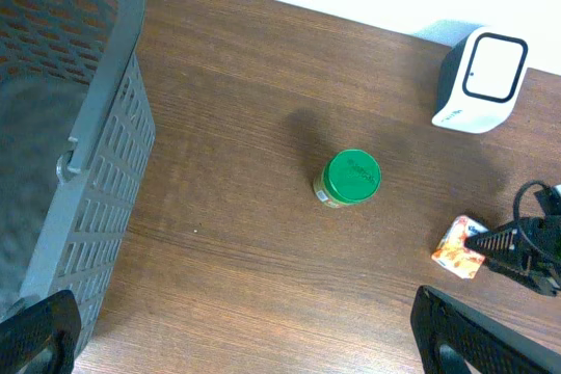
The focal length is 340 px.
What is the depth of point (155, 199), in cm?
48.8
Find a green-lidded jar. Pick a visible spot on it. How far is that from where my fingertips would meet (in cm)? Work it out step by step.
Where the fingertips would meet: at (245, 307), depth ≈ 9.5 cm
Green-lidded jar: at (347, 182), depth ≈ 42.0 cm
Forward = object depth - fingertip depth = 42.0 - 9.5 = 32.5 cm
Right of the fingertips ≈ 12.4 cm
Down from the fingertips ≈ -4.1 cm
Distance = √(forward² + right² + down²) = √(32.5² + 12.4² + (-4.1)²) = 35.0 cm
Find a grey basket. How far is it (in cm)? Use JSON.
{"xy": [35, 134], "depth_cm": 48.2}
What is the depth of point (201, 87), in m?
0.52
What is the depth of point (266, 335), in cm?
46.5
